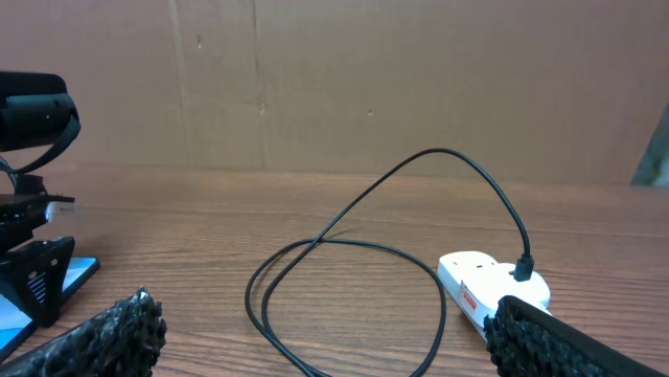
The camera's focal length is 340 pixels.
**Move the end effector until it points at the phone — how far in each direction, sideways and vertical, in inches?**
Left: 11.2 in, down: 6.6 in.

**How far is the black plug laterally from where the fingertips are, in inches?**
Right: 6.3 in.

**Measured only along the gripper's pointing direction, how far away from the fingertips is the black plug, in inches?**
About 6.2 in.

